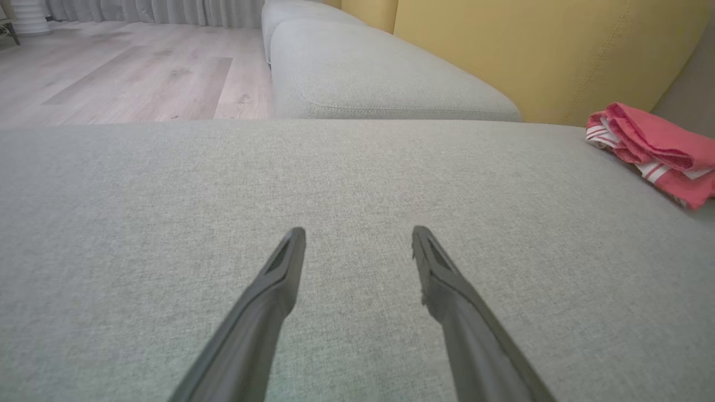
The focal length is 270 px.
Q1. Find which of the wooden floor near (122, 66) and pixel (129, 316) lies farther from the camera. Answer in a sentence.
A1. It's the wooden floor near (122, 66).

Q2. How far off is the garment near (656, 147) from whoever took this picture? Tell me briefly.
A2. About 11.6 in from the camera.

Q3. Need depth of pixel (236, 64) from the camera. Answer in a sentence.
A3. The camera is 70.9 in from pixel (236, 64).

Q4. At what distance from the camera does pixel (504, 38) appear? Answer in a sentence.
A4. It's 28.9 in away.

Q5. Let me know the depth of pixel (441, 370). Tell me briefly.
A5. Close to 5.1 in.

